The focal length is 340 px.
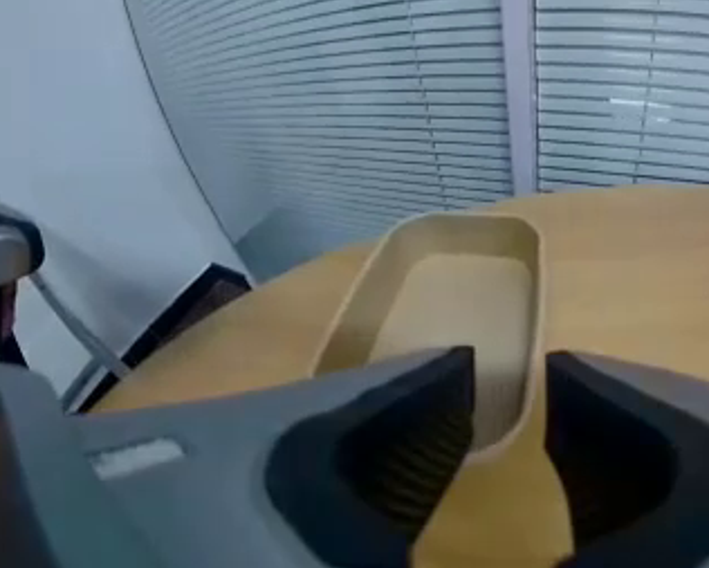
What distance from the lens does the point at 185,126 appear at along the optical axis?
3.426 feet

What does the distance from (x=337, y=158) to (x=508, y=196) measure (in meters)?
0.371

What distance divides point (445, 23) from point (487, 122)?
168mm

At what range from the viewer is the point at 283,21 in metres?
0.539

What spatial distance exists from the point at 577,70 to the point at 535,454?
1.445 feet

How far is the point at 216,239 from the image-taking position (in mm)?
1490

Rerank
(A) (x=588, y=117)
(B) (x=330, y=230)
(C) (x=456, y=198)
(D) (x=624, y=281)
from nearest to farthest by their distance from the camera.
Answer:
(D) (x=624, y=281) < (A) (x=588, y=117) < (C) (x=456, y=198) < (B) (x=330, y=230)

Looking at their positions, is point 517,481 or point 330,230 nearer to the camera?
point 517,481

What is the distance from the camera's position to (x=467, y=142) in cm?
50.7

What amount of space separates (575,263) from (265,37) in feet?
2.265

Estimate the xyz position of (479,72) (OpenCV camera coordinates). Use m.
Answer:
(0.163, -0.304, 0.406)

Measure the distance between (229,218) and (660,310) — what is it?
1312 millimetres

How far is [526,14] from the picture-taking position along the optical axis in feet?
0.886

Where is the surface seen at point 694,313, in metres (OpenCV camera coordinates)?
(0.240, 0.041, 0.172)

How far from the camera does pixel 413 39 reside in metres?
0.427

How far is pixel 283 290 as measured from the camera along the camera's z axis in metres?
0.349

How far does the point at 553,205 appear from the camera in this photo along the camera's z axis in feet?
1.017

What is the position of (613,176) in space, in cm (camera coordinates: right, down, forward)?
(37.9, -14.8, 38.6)

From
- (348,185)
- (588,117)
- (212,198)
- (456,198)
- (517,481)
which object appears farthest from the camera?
(212,198)

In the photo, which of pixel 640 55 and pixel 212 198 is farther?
pixel 212 198

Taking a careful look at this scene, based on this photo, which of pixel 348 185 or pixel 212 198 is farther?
pixel 212 198

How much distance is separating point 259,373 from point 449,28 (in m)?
0.475

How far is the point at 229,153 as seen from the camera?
972 millimetres
